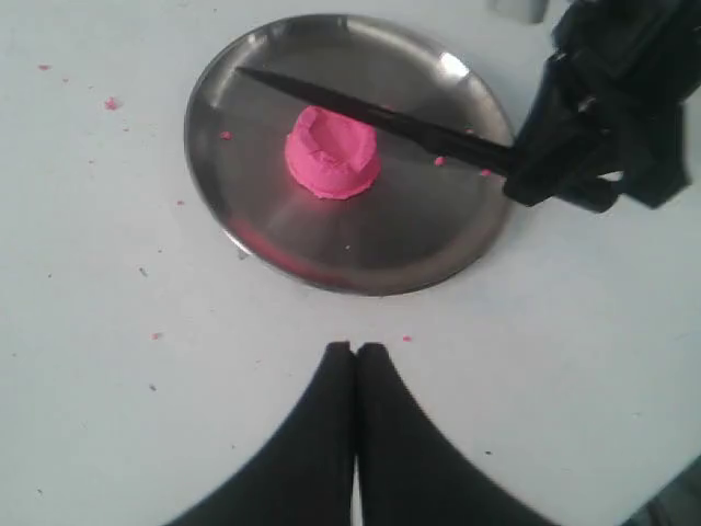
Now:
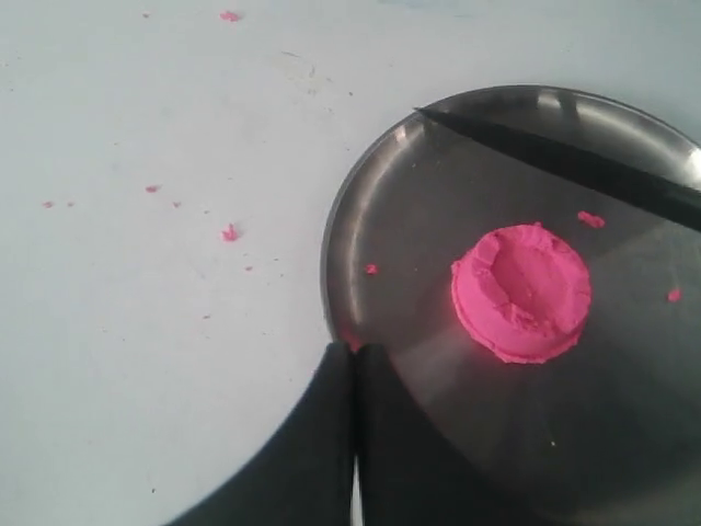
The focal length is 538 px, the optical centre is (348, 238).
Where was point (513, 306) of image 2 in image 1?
[321, 152]
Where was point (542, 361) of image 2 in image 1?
[345, 197]
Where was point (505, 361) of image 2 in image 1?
[319, 196]
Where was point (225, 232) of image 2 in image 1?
[106, 103]
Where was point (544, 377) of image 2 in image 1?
[346, 209]
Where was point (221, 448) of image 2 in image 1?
[103, 250]
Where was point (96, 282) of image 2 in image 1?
out of view
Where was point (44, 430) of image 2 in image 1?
out of view
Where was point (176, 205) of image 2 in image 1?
[65, 81]
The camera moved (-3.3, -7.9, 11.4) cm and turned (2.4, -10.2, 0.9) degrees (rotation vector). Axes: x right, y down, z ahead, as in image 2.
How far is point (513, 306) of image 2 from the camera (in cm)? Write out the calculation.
Match in image 1: (321, 152)
Lens distortion: small
Corrected for the turn = (321, 152) rotated by (-2.4, 10.2, -0.9) degrees = (416, 174)
Disparity in y = 174 − 306 = -132 px
Pixels from centre = 174 − 238 = -64 px
Depth = (focal length × move down − pixels from centre × move ahead) ÷ disparity = (538 × (-7.9) − (-64) × 11.4) ÷ (-132) = (-4250.2 − (-729.6)) ÷ (-132) = -3520.6 ÷ (-132) = 26.7 cm
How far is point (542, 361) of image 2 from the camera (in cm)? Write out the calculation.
Match in image 1: (345, 197)
Lens distortion: small
Corrected for the turn = (345, 197) rotated by (-2.4, 10.2, -0.9) degrees = (441, 219)
Disparity in y = 219 − 361 = -142 px
Pixels from centre = 219 − 238 = -19 px
Depth = (focal length × move down − pixels from centre × move ahead) ÷ disparity = (538 × (-7.9) − (-19) × 11.4) ÷ (-142) = (-4250.2 − (-216.6)) ÷ (-142) = -4033.6 ÷ (-142) = 28.4 cm
